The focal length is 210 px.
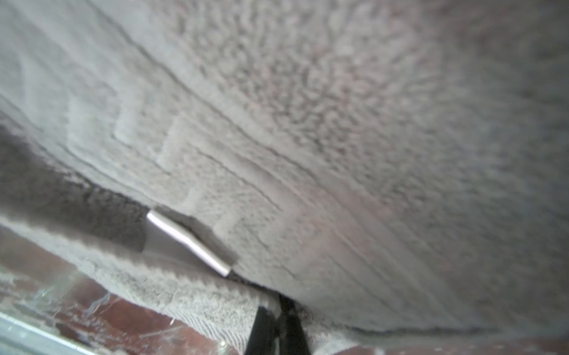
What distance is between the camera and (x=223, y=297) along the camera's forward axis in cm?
8.7

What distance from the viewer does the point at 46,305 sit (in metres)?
0.142

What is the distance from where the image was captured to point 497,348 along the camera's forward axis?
10.1cm

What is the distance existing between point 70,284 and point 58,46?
145 millimetres

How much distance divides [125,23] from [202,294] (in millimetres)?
91

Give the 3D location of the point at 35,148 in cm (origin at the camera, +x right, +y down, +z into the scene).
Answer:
(-7.4, -0.8, 5.8)

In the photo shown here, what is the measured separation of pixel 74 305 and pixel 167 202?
14.6cm

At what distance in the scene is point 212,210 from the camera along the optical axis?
70mm

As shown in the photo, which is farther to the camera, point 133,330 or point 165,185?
point 133,330

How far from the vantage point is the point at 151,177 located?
0.200 feet

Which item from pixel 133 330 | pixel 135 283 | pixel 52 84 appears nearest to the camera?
pixel 52 84

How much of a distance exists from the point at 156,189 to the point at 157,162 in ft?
0.040

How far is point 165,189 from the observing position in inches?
2.54

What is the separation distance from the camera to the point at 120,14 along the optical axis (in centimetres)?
4.3

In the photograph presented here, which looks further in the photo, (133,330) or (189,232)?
(133,330)

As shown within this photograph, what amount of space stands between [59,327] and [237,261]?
199 millimetres

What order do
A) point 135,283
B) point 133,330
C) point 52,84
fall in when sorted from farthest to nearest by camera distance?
1. point 133,330
2. point 135,283
3. point 52,84

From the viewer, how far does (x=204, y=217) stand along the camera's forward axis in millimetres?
73

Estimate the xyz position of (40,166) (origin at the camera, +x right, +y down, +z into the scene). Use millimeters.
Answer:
(-78, -3, 62)

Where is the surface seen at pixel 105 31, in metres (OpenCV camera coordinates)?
(-0.040, -0.030, 0.044)

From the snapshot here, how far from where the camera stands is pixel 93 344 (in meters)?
0.168

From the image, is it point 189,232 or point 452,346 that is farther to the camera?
point 452,346

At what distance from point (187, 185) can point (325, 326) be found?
8.6cm
